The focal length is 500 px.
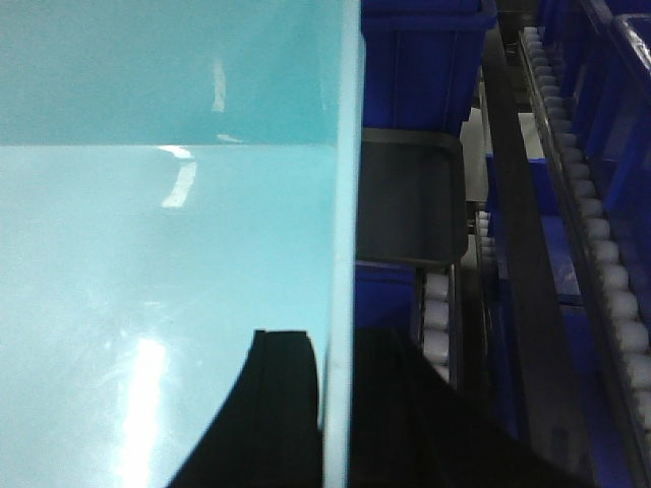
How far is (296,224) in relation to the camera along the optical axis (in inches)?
8.57

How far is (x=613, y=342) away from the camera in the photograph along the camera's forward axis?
16.93 inches

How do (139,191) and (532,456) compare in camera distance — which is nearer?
(532,456)

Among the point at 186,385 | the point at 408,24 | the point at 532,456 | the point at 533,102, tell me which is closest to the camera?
the point at 532,456

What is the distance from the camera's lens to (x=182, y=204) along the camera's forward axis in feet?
0.69

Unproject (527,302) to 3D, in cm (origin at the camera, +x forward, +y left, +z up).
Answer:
(46.9, -18.7, -6.9)

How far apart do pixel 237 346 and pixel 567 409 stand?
0.32 m

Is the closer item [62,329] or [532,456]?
[532,456]

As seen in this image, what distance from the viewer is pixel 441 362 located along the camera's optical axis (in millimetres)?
541

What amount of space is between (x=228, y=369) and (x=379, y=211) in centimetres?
39.4

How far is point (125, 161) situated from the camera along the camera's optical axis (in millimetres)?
222

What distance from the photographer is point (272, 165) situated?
22.2cm

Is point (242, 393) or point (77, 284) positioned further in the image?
point (77, 284)

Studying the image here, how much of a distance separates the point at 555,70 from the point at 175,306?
0.71 meters

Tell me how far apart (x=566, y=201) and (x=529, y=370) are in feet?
0.73

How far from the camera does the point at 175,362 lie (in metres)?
0.20

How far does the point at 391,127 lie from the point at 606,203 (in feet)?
0.80

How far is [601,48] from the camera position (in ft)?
1.74

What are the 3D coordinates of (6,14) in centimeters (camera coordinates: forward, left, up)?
(20.5, 12.9, 8.7)

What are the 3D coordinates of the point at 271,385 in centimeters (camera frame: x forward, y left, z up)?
(9.2, 1.0, -2.9)

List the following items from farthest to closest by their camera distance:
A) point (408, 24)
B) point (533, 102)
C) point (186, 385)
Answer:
1. point (533, 102)
2. point (408, 24)
3. point (186, 385)

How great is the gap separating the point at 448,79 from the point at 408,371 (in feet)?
1.76

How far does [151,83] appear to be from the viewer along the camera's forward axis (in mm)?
212
